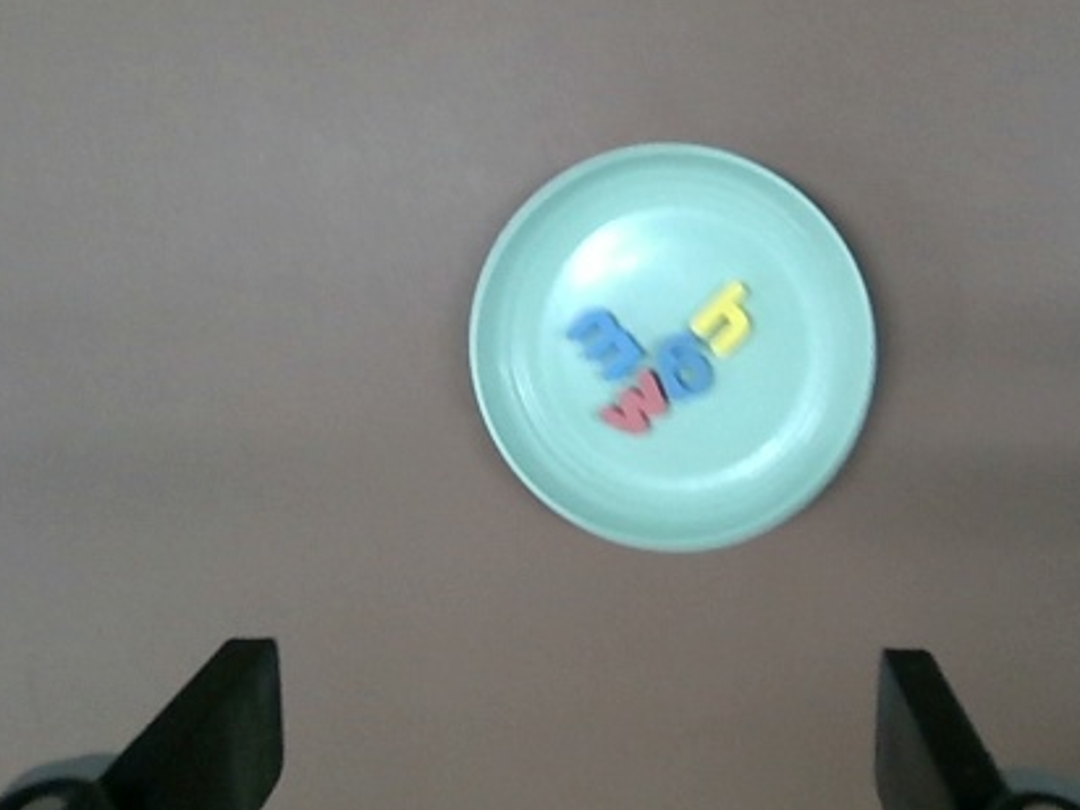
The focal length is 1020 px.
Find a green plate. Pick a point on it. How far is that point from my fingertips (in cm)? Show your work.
Where the fingertips would meet: at (581, 699), depth ~ 16.4 cm
Green plate: at (675, 331), depth ~ 52.0 cm
Forward = object depth - fingertip depth = 52.0 - 16.4 = 35.6 cm
Right of the fingertips ~ 2.6 cm
Down from the fingertips ~ -5.4 cm
Distance = sqrt(forward**2 + right**2 + down**2) = sqrt(35.6**2 + 2.6**2 + (-5.4)**2) = 36.1 cm
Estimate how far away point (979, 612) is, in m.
0.52
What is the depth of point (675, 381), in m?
0.52
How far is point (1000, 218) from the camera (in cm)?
50.3
